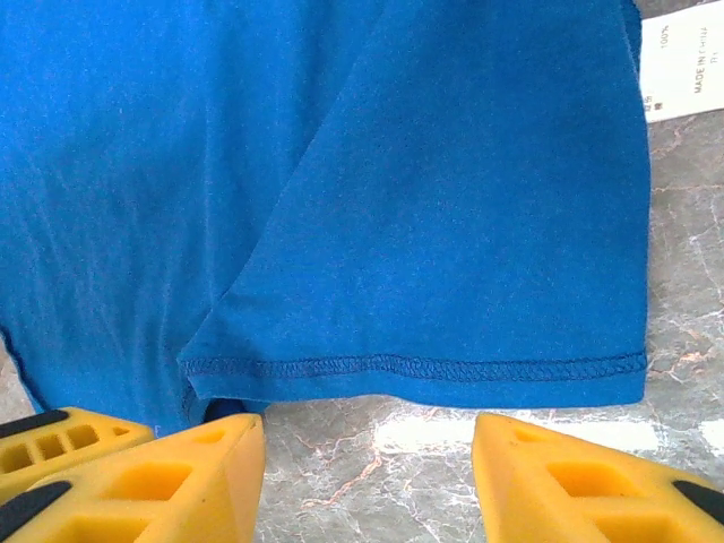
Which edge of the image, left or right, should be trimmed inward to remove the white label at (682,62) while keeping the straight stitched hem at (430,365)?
right
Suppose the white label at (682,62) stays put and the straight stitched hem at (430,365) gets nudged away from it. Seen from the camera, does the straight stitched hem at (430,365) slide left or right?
left
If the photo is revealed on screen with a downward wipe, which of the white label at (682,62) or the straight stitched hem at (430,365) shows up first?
the white label
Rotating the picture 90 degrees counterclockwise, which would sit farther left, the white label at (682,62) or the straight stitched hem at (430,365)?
the white label
